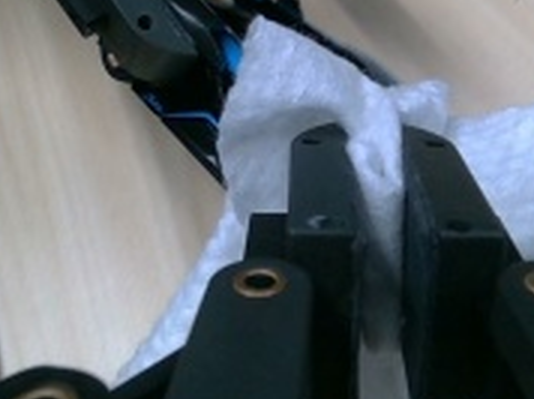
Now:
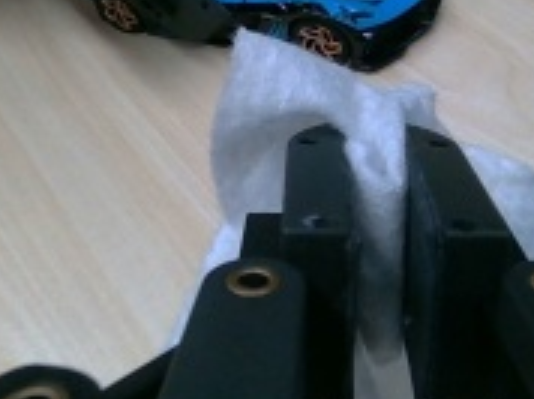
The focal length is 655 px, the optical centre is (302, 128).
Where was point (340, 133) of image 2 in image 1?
moved
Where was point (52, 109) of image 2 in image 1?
hidden
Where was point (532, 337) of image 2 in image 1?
on the gripper
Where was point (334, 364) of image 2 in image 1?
on the gripper
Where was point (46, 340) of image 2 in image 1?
hidden
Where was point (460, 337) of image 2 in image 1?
on the gripper
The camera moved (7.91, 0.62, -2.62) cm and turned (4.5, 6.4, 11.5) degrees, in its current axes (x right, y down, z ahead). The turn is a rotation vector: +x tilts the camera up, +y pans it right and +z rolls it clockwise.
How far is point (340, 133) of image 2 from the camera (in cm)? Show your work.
Match in image 1: it moved, so can't triangulate
Depth ≈ 10.5 cm
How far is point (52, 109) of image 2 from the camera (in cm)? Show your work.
Match in image 1: hidden, so can't triangulate
Depth ≈ 24.9 cm
